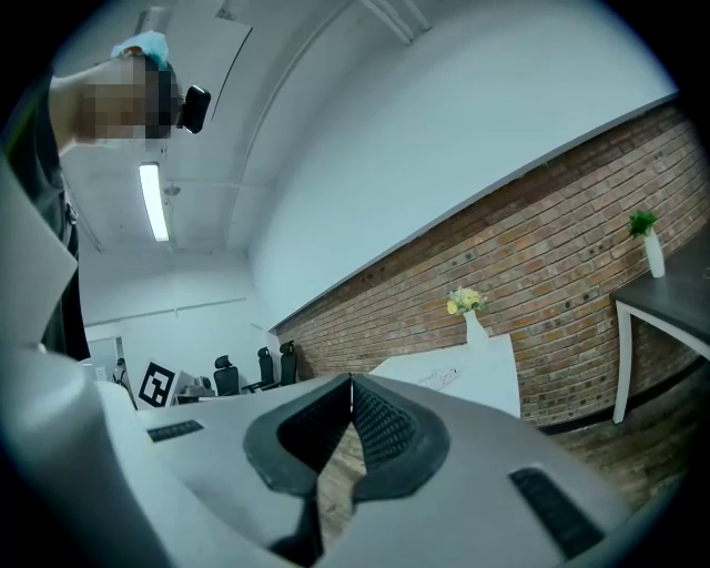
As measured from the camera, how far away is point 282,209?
5.797 feet

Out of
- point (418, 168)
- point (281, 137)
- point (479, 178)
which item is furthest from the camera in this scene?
point (281, 137)

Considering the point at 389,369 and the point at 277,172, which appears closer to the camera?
the point at 389,369

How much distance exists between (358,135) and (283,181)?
3.822 ft

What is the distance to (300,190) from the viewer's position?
147.9cm

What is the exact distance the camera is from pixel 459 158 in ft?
1.953

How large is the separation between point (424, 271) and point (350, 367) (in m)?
1.107

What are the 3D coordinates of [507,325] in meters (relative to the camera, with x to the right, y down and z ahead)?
(0.756, 0.195, 0.651)

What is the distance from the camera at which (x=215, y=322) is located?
2.168 metres

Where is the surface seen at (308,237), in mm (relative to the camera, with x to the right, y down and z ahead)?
(-417, -437, 1453)

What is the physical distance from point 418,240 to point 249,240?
2927 mm

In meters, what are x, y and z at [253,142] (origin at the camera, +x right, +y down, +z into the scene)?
(-1.037, -1.468, 1.238)

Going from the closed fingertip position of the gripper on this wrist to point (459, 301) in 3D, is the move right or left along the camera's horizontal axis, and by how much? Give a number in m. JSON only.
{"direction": "right", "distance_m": 0.474}

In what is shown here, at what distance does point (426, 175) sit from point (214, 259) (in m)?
3.369

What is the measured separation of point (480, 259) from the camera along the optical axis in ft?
2.370

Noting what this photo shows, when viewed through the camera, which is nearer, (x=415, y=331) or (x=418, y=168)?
(x=418, y=168)

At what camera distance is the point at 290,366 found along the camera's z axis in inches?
74.29

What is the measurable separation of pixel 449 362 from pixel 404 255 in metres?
0.655

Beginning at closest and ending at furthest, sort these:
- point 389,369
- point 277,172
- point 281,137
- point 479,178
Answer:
point 479,178, point 389,369, point 281,137, point 277,172

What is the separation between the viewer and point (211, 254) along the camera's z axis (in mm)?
2450

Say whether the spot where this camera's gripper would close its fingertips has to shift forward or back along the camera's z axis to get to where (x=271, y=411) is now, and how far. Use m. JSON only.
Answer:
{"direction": "back", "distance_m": 0.049}

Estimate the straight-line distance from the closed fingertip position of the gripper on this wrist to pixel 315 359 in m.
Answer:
2.037

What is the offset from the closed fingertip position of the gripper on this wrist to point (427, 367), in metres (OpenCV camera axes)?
(0.373, 0.359, 0.653)

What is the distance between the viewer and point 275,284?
208.2 cm

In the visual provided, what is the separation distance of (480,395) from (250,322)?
304.5 centimetres

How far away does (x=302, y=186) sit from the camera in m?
1.449

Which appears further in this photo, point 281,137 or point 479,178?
point 281,137
